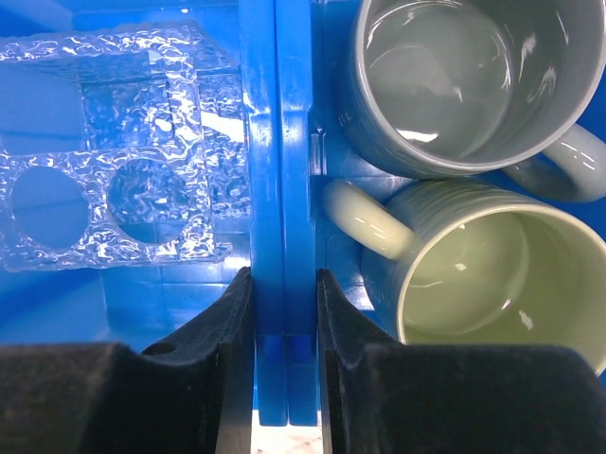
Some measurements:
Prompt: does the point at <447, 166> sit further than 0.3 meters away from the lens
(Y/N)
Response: N

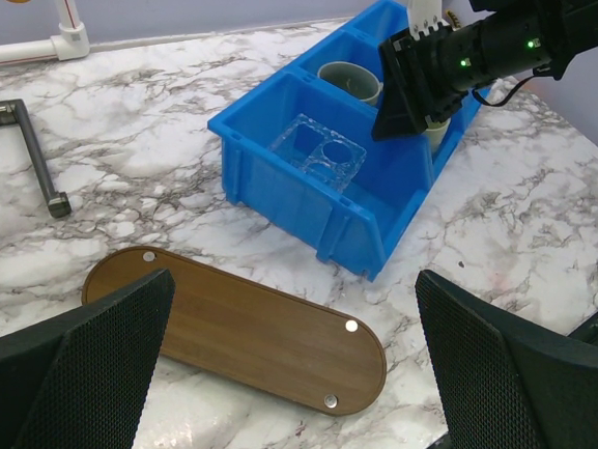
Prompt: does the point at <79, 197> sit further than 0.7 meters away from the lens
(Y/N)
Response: N

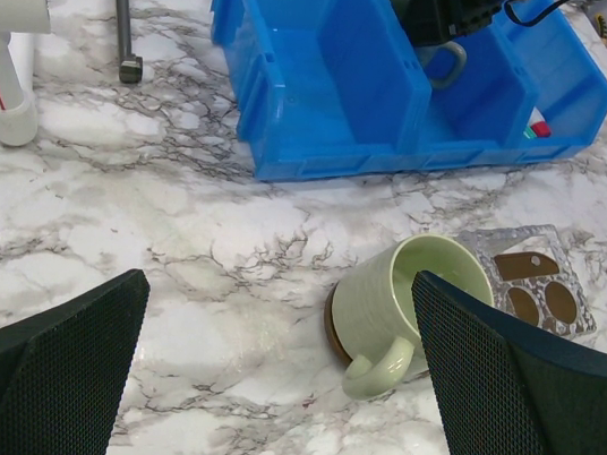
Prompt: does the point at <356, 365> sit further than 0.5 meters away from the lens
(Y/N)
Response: N

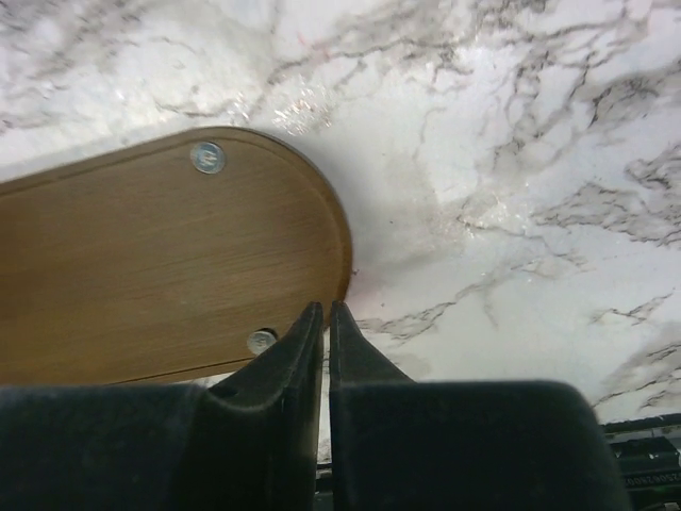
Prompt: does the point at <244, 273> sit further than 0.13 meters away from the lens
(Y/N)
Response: Y

